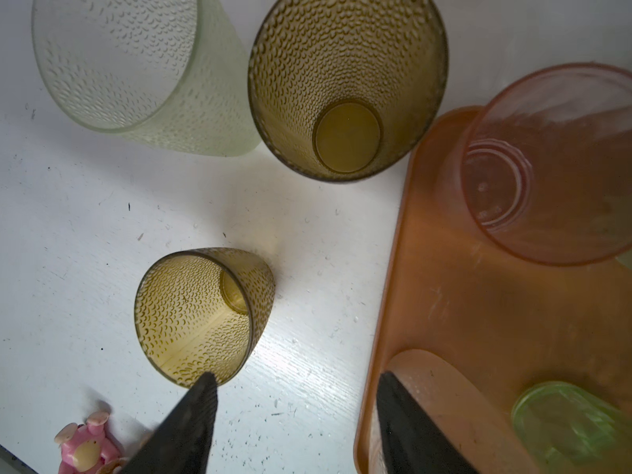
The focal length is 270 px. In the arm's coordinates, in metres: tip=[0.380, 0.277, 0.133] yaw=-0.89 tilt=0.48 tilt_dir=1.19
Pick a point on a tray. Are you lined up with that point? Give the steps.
Tray: pixel (524, 323)
Where the gripper would land: (332, 294)
Error right in the image ≈ 0.129 m
Error up in the image ≈ -0.011 m
Image right, in the arm's axes = (cos(yaw), sin(yaw)) = (cos(-0.89), sin(-0.89)) = (0.629, -0.777)
Image up, in the arm's axes = (-sin(yaw), cos(yaw)) = (0.777, 0.629)
Move = error right × image right + error up × image up = 0.129 × (0.629, -0.777) + (-0.011) × (0.777, 0.629) = (0.073, -0.107) m
Goal = tip + move = (0.380, 0.277) + (0.073, -0.107) = (0.453, 0.170) m
Length of the move = √(0.073² + (-0.107)²) = 0.130 m
Lined up (within 0.02 m)? 0.130 ≥ 0.02, so no
